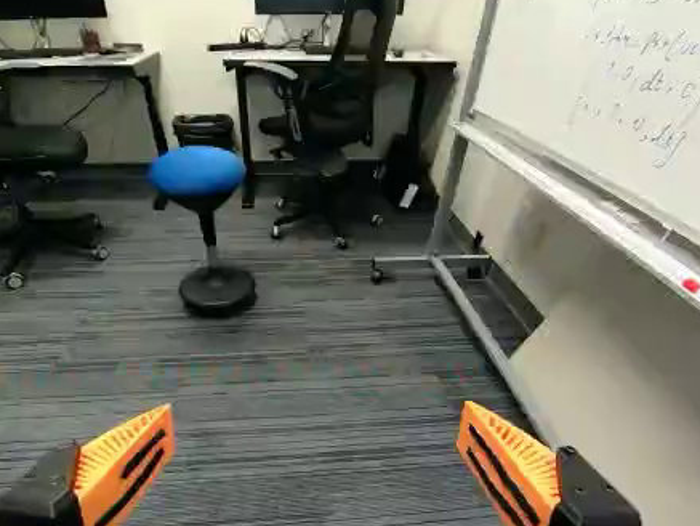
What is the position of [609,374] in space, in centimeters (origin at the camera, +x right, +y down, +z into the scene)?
(67.0, 29.3, 102.6)

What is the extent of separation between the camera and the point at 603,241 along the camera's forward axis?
1207 millimetres

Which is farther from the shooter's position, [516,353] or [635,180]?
[516,353]

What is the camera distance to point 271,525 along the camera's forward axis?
2.782 feet

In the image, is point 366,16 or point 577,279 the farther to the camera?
point 366,16

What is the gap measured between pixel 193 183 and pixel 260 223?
103.7 centimetres

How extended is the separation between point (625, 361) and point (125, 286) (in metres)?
1.837

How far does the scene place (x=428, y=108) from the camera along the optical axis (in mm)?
2729

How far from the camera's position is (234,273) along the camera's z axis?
1623 millimetres

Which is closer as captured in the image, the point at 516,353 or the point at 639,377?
the point at 639,377

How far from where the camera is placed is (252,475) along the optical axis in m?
0.954

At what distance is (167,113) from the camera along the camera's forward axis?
2.599 metres

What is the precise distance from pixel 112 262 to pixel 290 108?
1127 millimetres

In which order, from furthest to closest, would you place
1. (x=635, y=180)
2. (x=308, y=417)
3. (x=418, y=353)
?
(x=418, y=353), (x=308, y=417), (x=635, y=180)

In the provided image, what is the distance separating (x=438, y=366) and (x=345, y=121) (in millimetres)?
1216

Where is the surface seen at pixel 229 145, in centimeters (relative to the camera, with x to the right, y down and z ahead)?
(-82.2, -78.5, 267.3)

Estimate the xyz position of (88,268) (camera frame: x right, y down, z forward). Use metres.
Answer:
(-1.270, 0.020, 1.746)

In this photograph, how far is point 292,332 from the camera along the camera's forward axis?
1474 millimetres

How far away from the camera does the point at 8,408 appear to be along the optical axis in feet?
3.416

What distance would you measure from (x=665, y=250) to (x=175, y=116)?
270.3cm

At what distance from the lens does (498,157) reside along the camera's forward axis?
1.230 metres

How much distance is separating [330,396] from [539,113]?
39.45 inches

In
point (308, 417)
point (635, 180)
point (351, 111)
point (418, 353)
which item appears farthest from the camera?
point (351, 111)
